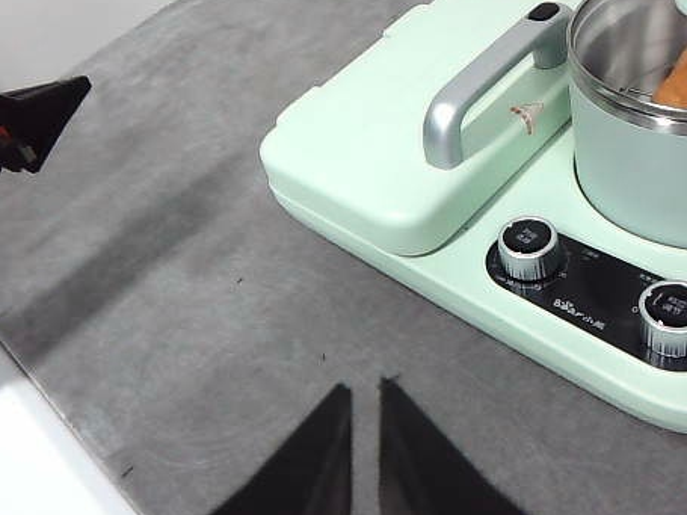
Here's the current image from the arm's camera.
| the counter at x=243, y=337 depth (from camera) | 19.2 inches |
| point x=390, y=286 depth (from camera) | 18.9 inches |
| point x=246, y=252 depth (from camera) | 21.5 inches |
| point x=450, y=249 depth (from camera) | 16.3 inches |
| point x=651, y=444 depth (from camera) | 14.1 inches |
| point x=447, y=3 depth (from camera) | 21.2 inches |
